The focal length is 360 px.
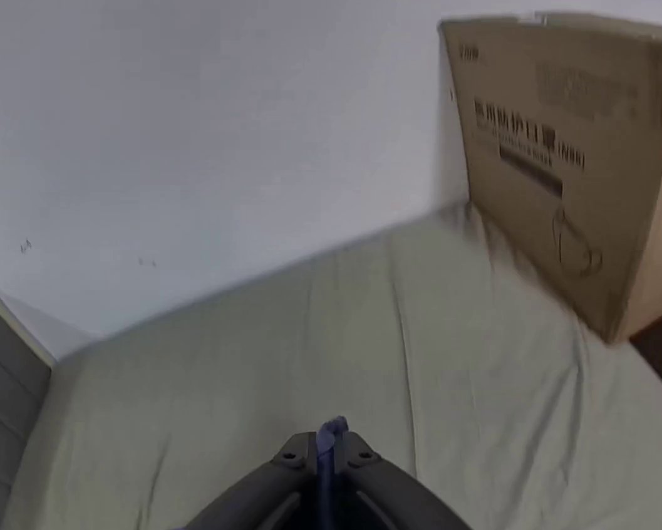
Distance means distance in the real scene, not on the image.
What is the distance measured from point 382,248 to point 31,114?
1.000m

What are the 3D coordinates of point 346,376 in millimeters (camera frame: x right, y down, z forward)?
(29, 211, 655)

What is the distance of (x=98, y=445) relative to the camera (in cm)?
66.7

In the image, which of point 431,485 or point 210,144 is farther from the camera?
point 210,144

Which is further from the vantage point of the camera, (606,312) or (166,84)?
(166,84)

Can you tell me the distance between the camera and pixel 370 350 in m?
0.689

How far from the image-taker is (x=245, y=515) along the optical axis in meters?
0.062

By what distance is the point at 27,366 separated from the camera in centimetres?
86.9

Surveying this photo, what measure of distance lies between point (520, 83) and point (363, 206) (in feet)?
1.710

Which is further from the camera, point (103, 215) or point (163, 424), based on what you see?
point (103, 215)

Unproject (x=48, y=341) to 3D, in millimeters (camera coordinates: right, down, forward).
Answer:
(-1015, 258, 992)

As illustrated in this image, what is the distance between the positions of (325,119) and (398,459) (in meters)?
0.741

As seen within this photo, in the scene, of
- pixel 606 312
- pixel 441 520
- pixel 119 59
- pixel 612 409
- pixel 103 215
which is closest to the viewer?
pixel 441 520

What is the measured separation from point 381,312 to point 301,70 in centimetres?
57.9

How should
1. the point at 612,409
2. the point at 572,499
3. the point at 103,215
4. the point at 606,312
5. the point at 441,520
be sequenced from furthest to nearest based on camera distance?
1. the point at 103,215
2. the point at 606,312
3. the point at 612,409
4. the point at 572,499
5. the point at 441,520

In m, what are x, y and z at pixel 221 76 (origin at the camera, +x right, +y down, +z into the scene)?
(-0.244, -0.433, 0.716)

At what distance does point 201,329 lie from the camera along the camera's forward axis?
2.964 ft

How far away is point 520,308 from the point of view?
65.2 cm

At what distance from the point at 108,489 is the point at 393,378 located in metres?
0.658

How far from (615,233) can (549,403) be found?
11.53 inches

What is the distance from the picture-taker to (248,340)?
32.09 inches

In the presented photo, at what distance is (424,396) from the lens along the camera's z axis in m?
0.569

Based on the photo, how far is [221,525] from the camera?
0.190 feet
